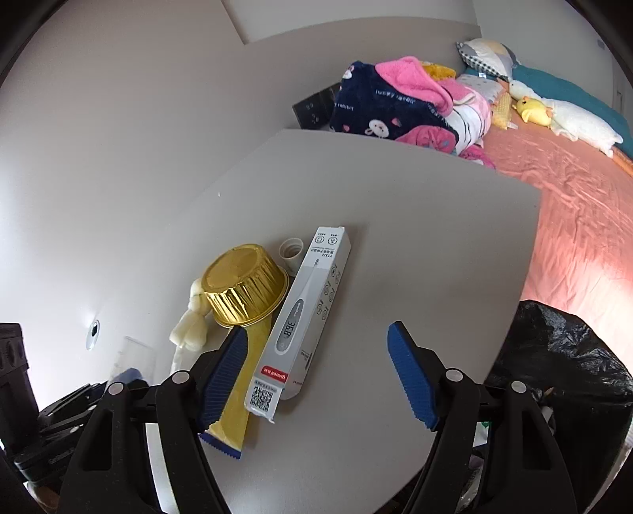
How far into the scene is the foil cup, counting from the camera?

Roughly 18.0 centimeters from the viewpoint.

